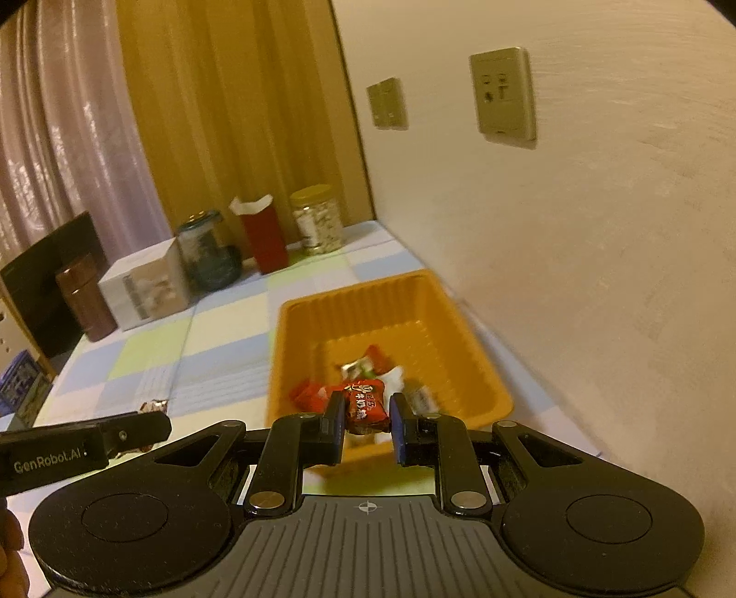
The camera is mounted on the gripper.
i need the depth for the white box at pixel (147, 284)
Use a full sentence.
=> Measured from the camera, the white box at pixel (147, 284) is 62.0 cm away.
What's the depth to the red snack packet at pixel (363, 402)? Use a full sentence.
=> The distance between the lens and the red snack packet at pixel (363, 402) is 13.0 cm.
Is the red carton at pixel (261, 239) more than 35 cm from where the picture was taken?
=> Yes.
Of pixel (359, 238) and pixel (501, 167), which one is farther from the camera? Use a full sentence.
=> In terms of distance to the camera, between pixel (501, 167) and pixel (359, 238) the larger belongs to pixel (359, 238).
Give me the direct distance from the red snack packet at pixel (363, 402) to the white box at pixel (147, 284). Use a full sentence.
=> In the real scene, the red snack packet at pixel (363, 402) and the white box at pixel (147, 284) are separated by 67.9 cm, point to point.
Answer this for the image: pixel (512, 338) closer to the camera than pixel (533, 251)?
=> No.
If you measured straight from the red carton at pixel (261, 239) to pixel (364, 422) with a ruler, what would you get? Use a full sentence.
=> The actual distance between the red carton at pixel (261, 239) and pixel (364, 422) is close to 62.1 cm.
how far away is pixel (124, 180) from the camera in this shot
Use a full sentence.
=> Along the camera's viewing axis, pixel (124, 180) is 125.1 cm out.
